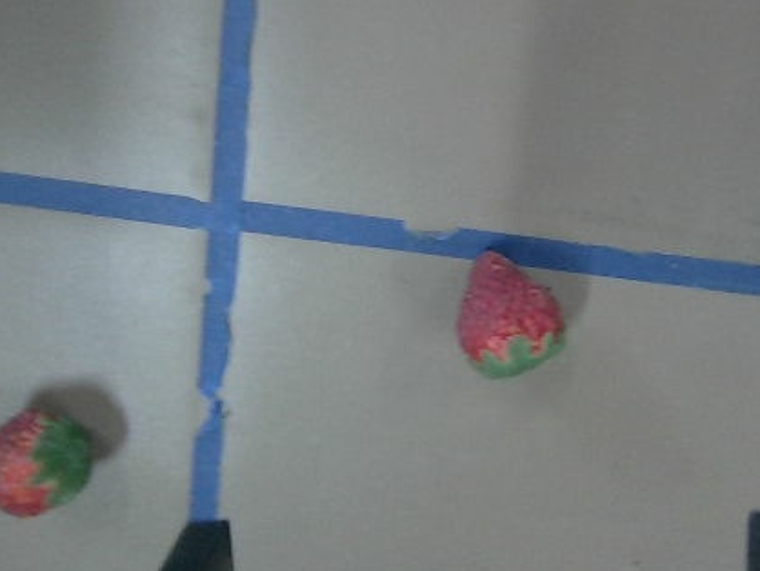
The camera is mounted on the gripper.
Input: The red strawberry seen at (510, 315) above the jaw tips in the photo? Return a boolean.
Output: True.
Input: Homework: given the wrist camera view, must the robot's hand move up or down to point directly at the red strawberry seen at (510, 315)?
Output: Up, in the image.
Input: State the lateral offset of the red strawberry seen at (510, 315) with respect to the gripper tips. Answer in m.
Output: Maybe 0.012 m to the right.
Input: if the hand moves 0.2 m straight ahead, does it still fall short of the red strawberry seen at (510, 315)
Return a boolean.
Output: False
